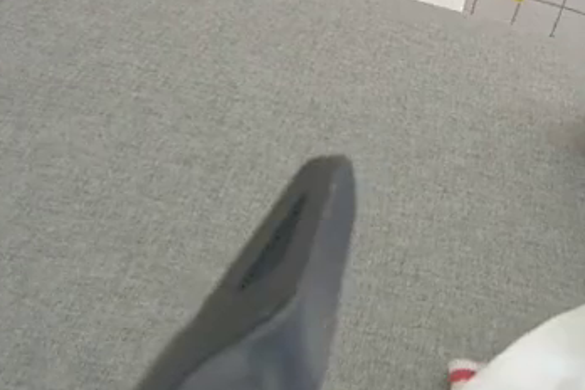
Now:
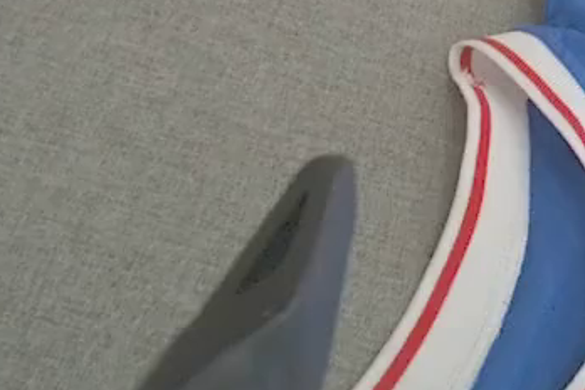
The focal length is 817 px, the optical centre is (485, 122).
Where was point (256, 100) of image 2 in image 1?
hidden
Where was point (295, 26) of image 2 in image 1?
hidden
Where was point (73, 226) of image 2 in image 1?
out of view
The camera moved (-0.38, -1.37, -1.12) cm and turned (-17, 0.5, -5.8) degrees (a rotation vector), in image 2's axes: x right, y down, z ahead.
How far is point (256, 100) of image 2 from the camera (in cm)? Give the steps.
Same point in image 1: hidden, so can't triangulate
Estimated depth ≈ 25.1 cm
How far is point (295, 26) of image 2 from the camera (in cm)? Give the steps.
Same point in image 1: hidden, so can't triangulate
Estimated depth ≈ 27.0 cm
